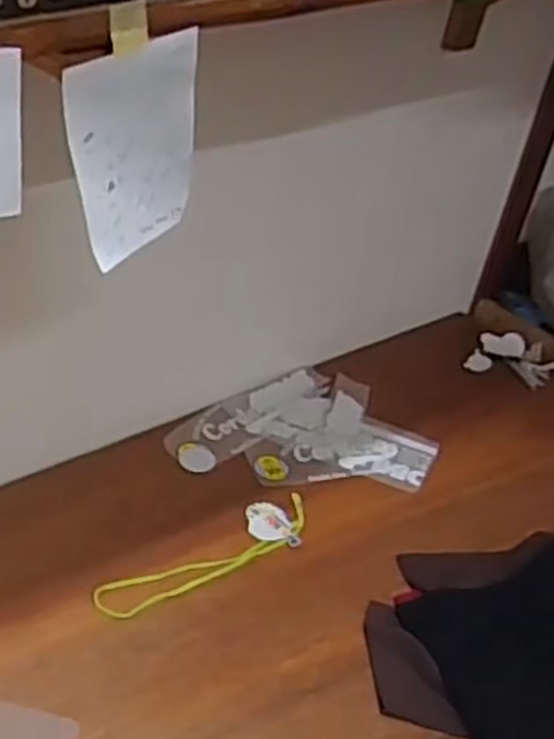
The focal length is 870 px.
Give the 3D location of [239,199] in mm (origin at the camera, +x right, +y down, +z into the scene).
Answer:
(-63, -235, 1377)

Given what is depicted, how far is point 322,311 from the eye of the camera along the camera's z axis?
1.555 m

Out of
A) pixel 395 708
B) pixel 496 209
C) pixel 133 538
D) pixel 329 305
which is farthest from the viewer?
pixel 496 209

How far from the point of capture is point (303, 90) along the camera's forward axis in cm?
136.6

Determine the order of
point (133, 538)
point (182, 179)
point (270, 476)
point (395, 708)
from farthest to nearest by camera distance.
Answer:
point (270, 476), point (133, 538), point (395, 708), point (182, 179)

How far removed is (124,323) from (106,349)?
46 mm

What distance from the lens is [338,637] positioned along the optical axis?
42.10 inches

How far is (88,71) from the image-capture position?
2.174ft

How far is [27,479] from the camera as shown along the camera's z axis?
1.234 meters

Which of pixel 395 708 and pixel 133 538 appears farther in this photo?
pixel 133 538

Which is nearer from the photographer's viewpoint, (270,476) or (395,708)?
(395,708)

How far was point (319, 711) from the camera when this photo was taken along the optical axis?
3.186ft

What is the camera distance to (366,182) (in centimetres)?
151.1

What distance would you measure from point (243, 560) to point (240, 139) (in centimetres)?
58.6

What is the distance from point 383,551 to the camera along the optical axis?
1219mm

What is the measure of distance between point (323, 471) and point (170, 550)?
300 mm

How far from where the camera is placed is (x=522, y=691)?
1.017 meters

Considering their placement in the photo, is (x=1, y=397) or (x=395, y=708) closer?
(x=395, y=708)

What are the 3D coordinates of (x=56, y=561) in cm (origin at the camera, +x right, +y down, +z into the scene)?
(-28.7, 24.8, 109.7)

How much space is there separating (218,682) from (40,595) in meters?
0.255

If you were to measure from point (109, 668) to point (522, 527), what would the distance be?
628mm

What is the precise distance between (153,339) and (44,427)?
217 millimetres

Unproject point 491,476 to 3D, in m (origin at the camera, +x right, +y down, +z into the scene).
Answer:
(0.320, 0.171, 1.402)
